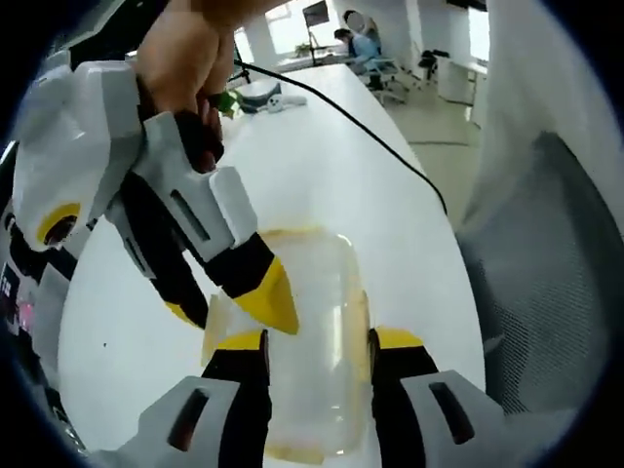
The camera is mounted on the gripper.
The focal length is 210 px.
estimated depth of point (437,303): 180mm
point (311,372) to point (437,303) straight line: 143mm
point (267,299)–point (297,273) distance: 137mm
